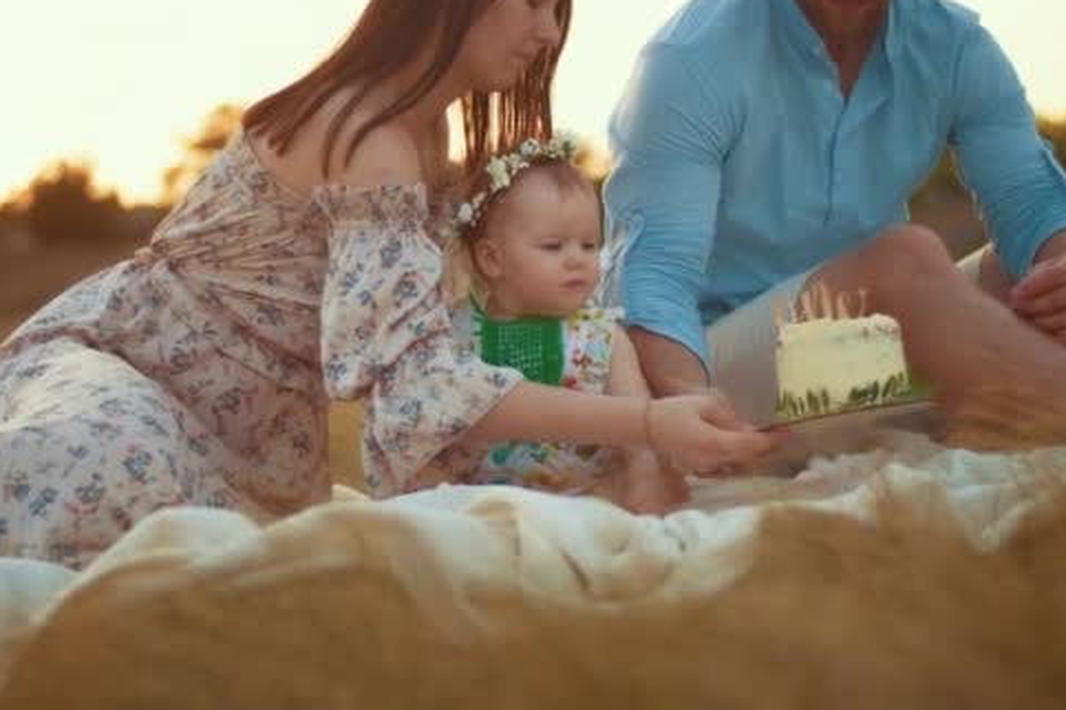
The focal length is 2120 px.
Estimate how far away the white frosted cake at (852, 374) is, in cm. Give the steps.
Endpoints: (775, 369), (910, 370)
Actual span: about 18.2 cm
Span in the image = sqrt((910 - 775)^2 + (370 - 369)^2) = 135 px
Depth = focal length * actual span / span in the image = 2120 * 18.2 / 135 = 285.8 cm
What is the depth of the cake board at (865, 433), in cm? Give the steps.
Endpoints: (767, 458), (943, 419)
Actual span: about 26.3 cm
Span in the image = sqrt((943 - 767)^2 + (458 - 419)^2) = 180 px
Depth = focal length * actual span / span in the image = 2120 * 26.3 / 180 = 309.8 cm
